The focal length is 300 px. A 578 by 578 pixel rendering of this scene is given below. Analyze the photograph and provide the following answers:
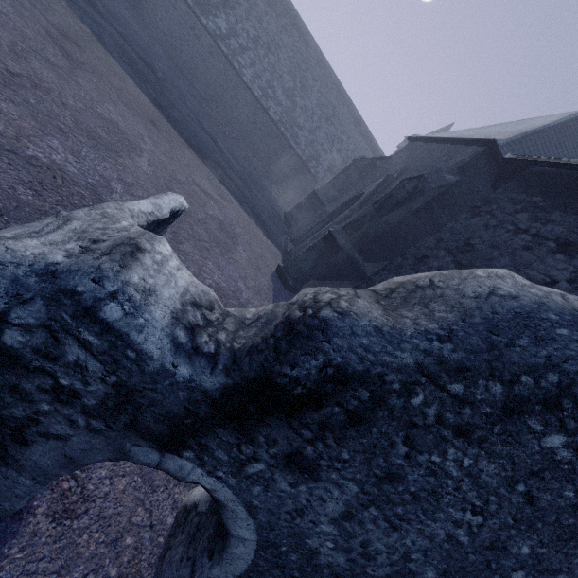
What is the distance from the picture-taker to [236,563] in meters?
2.14

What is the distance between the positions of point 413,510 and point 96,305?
211 cm

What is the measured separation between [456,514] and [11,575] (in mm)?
2844

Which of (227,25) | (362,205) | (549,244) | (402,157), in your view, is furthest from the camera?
(227,25)

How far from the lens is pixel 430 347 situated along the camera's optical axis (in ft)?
4.75

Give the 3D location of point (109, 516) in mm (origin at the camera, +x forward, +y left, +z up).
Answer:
(2535, 1520, -1927)

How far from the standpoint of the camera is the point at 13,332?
1.29 metres

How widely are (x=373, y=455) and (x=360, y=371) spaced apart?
0.58 meters

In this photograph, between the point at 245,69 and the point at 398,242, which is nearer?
the point at 398,242

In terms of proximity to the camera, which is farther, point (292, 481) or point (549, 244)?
point (549, 244)

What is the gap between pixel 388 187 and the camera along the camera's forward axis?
481 inches

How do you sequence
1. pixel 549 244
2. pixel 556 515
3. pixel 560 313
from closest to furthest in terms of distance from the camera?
pixel 560 313 → pixel 556 515 → pixel 549 244

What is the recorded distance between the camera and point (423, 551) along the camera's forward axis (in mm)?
1991

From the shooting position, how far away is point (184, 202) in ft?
10.8

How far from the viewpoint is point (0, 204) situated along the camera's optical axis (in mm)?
3408

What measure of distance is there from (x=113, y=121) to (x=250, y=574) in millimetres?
8615

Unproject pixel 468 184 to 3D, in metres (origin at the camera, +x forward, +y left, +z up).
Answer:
(9.72, -5.71, 3.31)

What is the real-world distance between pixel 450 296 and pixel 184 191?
309 inches

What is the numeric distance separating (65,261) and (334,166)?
25.5m

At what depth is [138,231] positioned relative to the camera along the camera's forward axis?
1829mm

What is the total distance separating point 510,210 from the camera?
7.06 m

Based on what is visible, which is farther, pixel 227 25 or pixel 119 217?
pixel 227 25

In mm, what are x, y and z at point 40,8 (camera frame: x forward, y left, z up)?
(7453, 6181, 6968)
